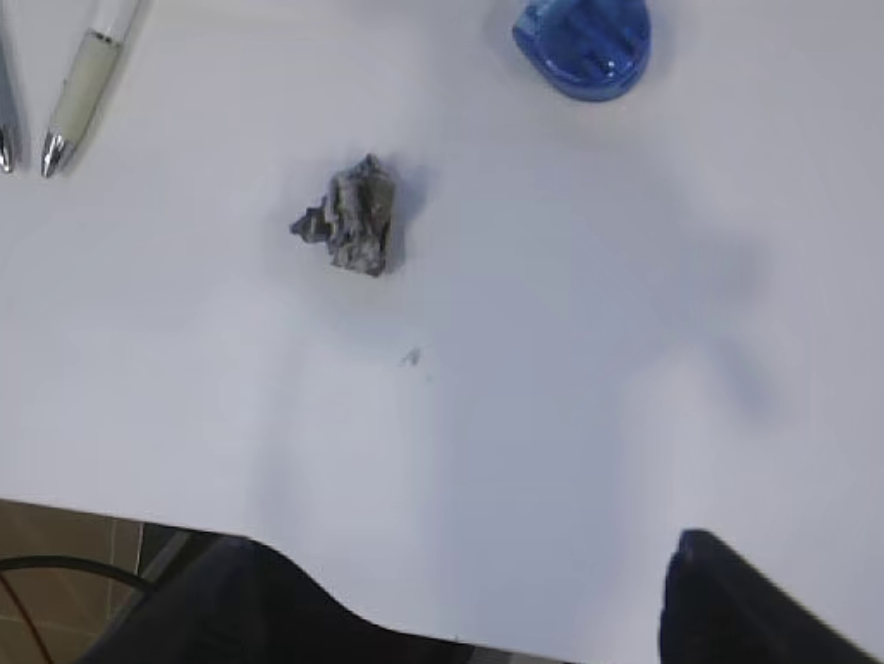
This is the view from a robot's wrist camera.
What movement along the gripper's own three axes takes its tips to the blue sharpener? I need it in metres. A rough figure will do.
Right: 0.04 m, up: 0.06 m, forward: 0.18 m.
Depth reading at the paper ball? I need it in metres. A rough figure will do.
~0.27 m.
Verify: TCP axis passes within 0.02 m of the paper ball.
No.
